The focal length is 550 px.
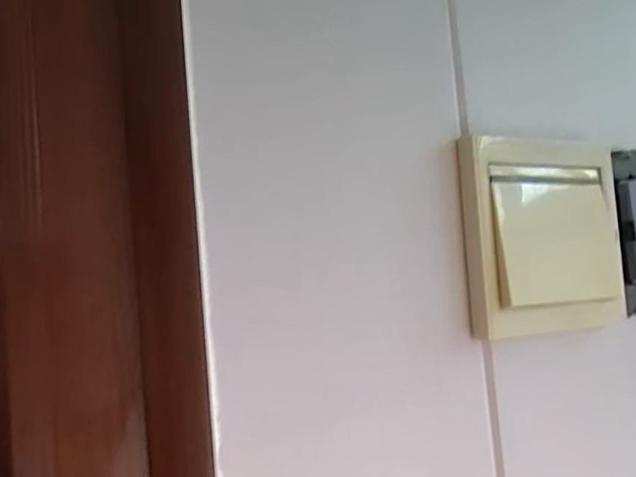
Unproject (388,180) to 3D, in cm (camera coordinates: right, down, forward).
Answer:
(3.7, -3.1, 28.9)

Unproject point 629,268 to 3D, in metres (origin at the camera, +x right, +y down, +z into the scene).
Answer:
(0.154, 0.015, 0.274)

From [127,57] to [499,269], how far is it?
169mm

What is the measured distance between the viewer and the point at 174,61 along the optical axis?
0.629ft

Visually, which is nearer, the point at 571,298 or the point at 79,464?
the point at 79,464

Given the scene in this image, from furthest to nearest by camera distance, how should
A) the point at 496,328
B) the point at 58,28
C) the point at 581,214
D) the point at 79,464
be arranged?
1. the point at 581,214
2. the point at 496,328
3. the point at 58,28
4. the point at 79,464

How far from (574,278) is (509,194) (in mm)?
49

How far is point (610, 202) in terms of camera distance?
0.888 ft

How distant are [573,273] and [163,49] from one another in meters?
0.20

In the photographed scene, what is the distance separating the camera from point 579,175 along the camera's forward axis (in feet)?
0.85

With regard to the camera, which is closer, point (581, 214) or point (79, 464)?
point (79, 464)

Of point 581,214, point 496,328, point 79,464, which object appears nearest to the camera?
point 79,464

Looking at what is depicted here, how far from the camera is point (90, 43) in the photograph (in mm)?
192

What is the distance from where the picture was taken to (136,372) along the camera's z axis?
0.18 m

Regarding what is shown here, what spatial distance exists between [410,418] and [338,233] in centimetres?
10.9

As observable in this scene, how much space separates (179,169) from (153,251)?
0.03m

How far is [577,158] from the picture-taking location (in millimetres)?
259

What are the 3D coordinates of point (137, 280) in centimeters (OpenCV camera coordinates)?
(-6.2, 1.4, 18.6)

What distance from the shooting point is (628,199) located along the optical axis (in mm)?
277

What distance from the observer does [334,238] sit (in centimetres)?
32.6

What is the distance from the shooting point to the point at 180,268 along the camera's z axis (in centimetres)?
18.8

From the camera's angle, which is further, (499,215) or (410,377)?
(410,377)

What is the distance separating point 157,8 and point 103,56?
1.02 inches
